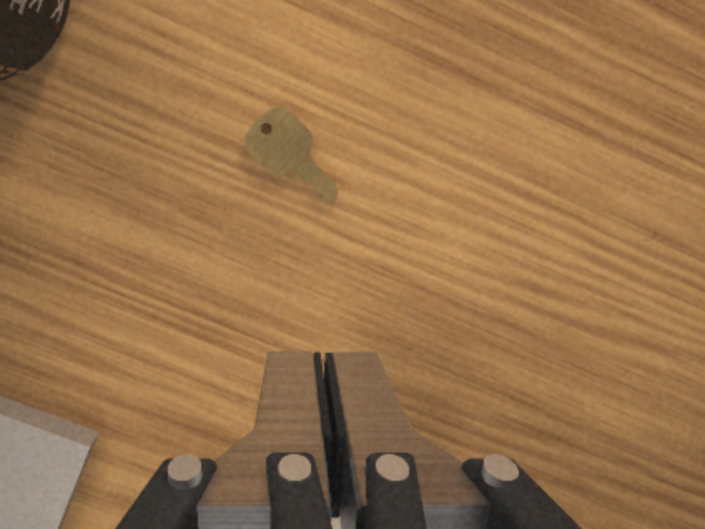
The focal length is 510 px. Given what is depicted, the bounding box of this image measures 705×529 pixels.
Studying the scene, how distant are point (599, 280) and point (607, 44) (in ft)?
0.280

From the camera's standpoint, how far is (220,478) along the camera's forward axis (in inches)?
2.87

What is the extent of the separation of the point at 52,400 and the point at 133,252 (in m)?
0.067

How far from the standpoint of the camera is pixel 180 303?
185 millimetres

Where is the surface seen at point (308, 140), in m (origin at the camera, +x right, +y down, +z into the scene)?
(-0.016, -0.043, 0.173)

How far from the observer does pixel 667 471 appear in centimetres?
23.1

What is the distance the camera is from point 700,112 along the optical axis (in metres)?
0.195

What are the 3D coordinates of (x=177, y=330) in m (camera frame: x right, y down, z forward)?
(-0.067, 0.025, 0.187)

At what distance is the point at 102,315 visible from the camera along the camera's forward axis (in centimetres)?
18.1

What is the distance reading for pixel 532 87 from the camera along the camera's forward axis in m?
0.184

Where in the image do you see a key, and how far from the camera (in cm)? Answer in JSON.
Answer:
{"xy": [288, 150], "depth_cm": 17.3}

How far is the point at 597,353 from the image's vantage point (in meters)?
0.214

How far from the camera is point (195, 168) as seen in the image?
0.568 ft
